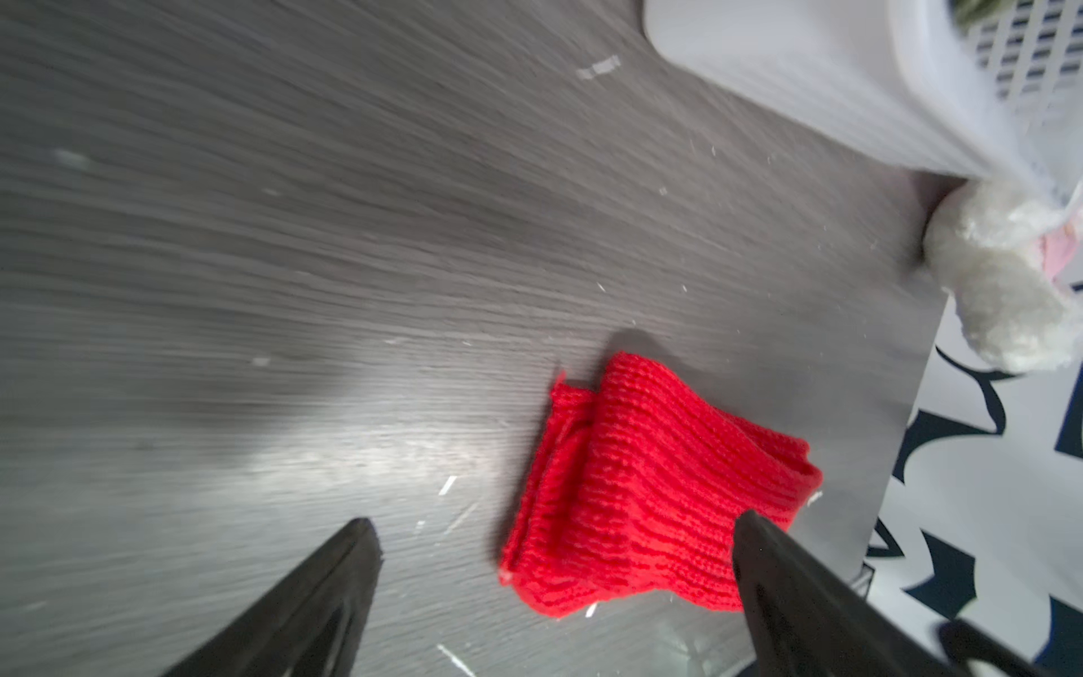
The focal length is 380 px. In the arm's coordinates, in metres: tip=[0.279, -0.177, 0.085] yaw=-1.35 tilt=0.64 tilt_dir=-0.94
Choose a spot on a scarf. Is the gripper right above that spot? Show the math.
Scarf: at (645, 498)
Going straight down, the gripper lands at: (449, 428)
Error right in the picture ≈ 0.075 m
Error up in the picture ≈ -0.037 m
Picture right, in the arm's axes = (cos(yaw), sin(yaw)) = (cos(-1.35), sin(-1.35)) = (0.219, -0.976)
Picture up, in the arm's axes = (-sin(yaw), cos(yaw)) = (0.976, 0.219)
Move = error right * picture right + error up * picture up = 0.075 * (0.219, -0.976) + (-0.037) * (0.976, 0.219) = (-0.020, -0.081) m
Goal = tip + move = (0.279, -0.177) + (-0.020, -0.081) = (0.259, -0.258) m
Length of the move = sqrt((-0.020)^2 + (-0.081)^2) = 0.083 m
Lined up (within 0.02 m)? 0.083 >= 0.02, so no
